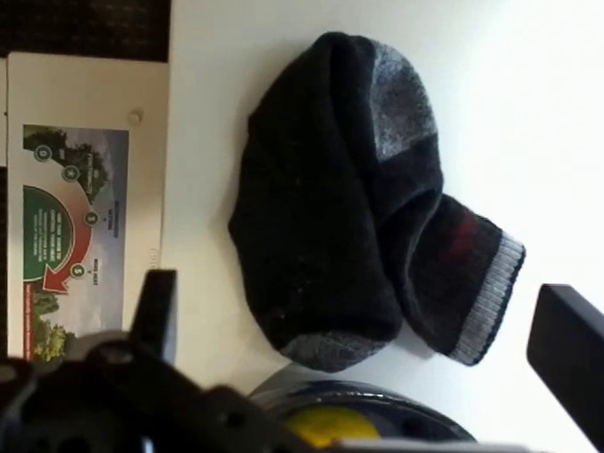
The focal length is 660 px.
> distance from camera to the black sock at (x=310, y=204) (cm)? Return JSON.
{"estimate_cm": 31.3}
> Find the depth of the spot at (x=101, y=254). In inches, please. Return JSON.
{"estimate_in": 19.3}
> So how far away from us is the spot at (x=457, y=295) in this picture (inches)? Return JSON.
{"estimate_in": 13.5}
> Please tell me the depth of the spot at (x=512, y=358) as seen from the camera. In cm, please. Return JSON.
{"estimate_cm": 37.1}
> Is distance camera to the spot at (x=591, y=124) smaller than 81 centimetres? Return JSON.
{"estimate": true}
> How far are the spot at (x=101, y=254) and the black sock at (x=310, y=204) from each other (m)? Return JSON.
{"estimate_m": 0.239}
